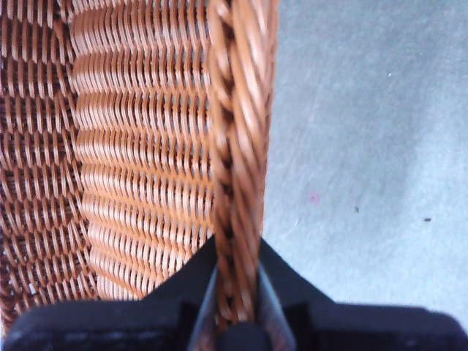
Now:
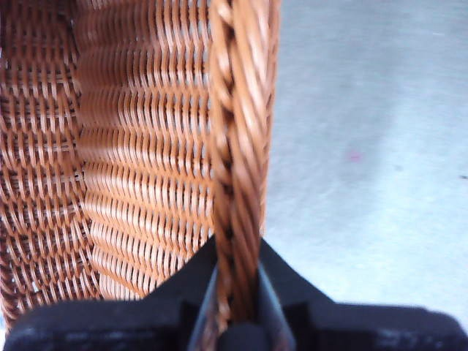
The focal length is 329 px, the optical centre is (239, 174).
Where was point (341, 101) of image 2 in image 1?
[295, 143]
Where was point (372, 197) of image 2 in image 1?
[331, 240]
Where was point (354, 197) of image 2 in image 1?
[313, 239]
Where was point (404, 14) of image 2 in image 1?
[352, 56]
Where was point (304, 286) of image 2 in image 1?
on the gripper
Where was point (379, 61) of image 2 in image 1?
[330, 103]
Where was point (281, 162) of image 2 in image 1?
hidden
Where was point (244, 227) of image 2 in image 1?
moved
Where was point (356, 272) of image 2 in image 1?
hidden
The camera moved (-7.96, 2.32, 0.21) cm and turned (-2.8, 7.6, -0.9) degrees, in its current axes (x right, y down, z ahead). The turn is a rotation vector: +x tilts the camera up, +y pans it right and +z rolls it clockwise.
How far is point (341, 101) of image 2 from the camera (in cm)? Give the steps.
Same point in image 1: (295, 143)
Lens distortion: small
Without the rotation = (295, 143) rotated by (2.8, -7.6, 0.9) degrees = (252, 128)
Parallax in x = 252 - 341 = -89 px
Pixels from centre = 252 - 239 = 13 px
Depth = (focal length * move right - pixels from centre * move ahead) / parallax = (329 * (-7.96) - 13 * 0.21) / (-89) = (-2618.84 - 2.73) / (-89) = -2621.57 / (-89) = 29.5 cm
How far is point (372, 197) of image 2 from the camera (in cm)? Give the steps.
Same point in image 1: (331, 240)
Lens distortion: small
Without the rotation = (331, 240) rotated by (2.8, -7.6, 0.9) degrees = (284, 223)
Parallax in x = 284 - 372 = -88 px
Pixels from centre = 284 - 239 = 45 px
Depth = (focal length * move right - pixels from centre * move ahead) / parallax = (329 * (-7.96) - 45 * 0.21) / (-88) = (-2618.84 - 9.45) / (-88) = -2628.29 / (-88) = 29.9 cm
